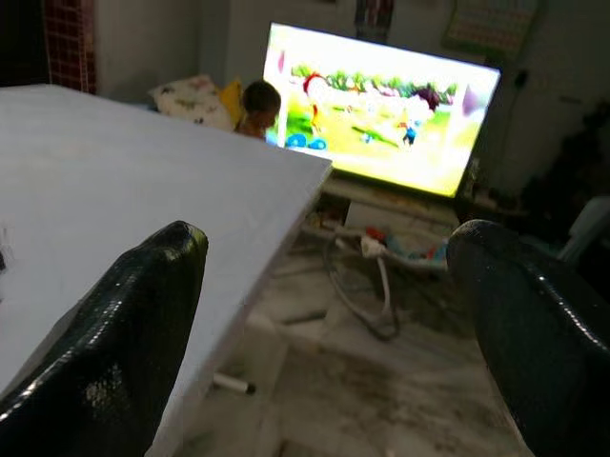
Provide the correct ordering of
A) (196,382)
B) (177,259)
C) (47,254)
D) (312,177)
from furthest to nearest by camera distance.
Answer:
(312,177), (47,254), (196,382), (177,259)

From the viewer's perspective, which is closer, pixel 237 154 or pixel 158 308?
pixel 158 308

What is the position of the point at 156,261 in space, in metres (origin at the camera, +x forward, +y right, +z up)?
(0.075, -0.029, -0.007)

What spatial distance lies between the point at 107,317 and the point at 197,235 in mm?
41

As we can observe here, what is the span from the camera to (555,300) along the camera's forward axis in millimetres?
65

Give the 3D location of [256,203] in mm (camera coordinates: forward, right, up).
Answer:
(575, -71, 31)

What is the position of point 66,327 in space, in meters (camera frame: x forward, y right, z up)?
(0.060, -0.037, -0.016)

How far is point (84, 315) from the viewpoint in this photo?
0.061 metres

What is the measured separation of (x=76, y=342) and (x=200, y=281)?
43mm

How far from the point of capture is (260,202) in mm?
582

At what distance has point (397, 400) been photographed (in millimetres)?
1162

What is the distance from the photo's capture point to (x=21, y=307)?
11.80 inches

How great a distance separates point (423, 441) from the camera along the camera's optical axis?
104.2 cm

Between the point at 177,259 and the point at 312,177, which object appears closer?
the point at 177,259

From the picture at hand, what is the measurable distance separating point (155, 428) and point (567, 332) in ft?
0.246

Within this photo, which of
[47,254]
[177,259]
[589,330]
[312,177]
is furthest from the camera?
[312,177]

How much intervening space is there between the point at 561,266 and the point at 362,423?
113.1cm

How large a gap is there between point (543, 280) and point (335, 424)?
1107 millimetres

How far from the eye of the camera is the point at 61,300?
31.3 cm

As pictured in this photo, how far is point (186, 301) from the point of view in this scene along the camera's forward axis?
0.086 metres

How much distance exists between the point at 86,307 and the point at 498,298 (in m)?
0.077

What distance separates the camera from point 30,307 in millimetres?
301

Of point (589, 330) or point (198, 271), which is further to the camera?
point (198, 271)
